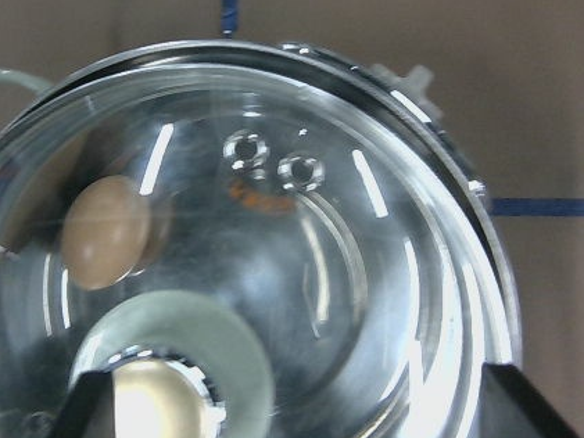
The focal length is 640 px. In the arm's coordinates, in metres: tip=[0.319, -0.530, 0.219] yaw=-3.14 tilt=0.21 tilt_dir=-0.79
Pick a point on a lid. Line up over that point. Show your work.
Lid: at (232, 225)
Where the gripper would land: (320, 280)
Error right in the image ≈ -0.045 m
Error up in the image ≈ 0.030 m
Image right, in the arm's axes = (cos(yaw), sin(yaw)) = (cos(-3.14), sin(-3.14)) = (-1.000, -0.002)
Image up, in the arm's axes = (-sin(yaw), cos(yaw)) = (0.002, -1.000)
Move = error right × image right + error up × image up = -0.045 × (-1.000, -0.002) + 0.030 × (0.002, -1.000) = (0.045, -0.030) m
New position = tip + move = (0.319, -0.530) + (0.045, -0.030) = (0.364, -0.560) m
Length of the move = √(0.045² + (-0.030)²) = 0.054 m
Lined up already (within 0.02 m)? 0.054 ≥ 0.02, so no
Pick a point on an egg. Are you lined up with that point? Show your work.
Egg: at (106, 232)
Where the gripper would land: (320, 280)
Error right in the image ≈ -0.103 m
Error up in the image ≈ 0.028 m
Image right, in the arm's axes = (cos(yaw), sin(yaw)) = (cos(-3.14), sin(-3.14)) = (-1.000, -0.002)
Image up, in the arm's axes = (-sin(yaw), cos(yaw)) = (0.002, -1.000)
Move = error right × image right + error up × image up = -0.103 × (-1.000, -0.002) + 0.028 × (0.002, -1.000) = (0.103, -0.028) m
New position = tip + move = (0.319, -0.530) + (0.103, -0.028) = (0.422, -0.558) m
Length of the move = √(0.103² + (-0.028)²) = 0.107 m
Lined up (within 0.02 m)? 0.107 ≥ 0.02, so no
